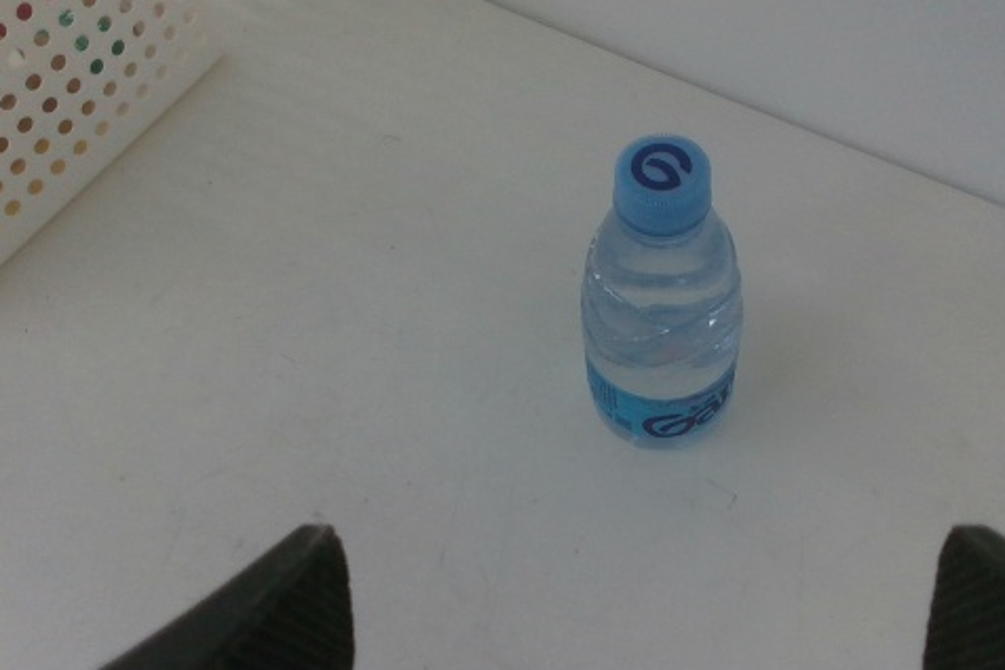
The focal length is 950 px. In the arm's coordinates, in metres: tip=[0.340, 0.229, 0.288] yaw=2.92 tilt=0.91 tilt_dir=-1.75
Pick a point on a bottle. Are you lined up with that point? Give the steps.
Bottle: at (659, 277)
Where the gripper would land if lowered vertically: below the image
Offset right in the image: about 0.010 m
Offset up in the image: about 0.165 m
Image right, in the arm's axes = (cos(yaw), sin(yaw)) = (cos(2.92), sin(2.92)) = (-0.976, 0.220)
Image up, in the arm's axes = (-sin(yaw), cos(yaw)) = (-0.220, -0.976)
Move = offset right * image right + offset up * image up = 0.010 * (-0.976, 0.220) + 0.165 * (-0.220, -0.976) = (-0.046, -0.159) m
Goal = tip + move = (0.340, 0.229) + (-0.046, -0.159) = (0.294, 0.070) m
Distance to move = sqrt((-0.046)^2 + (-0.159)^2) = 0.166 m
Lined up (within 0.02 m)? 0.166 >= 0.02, so no
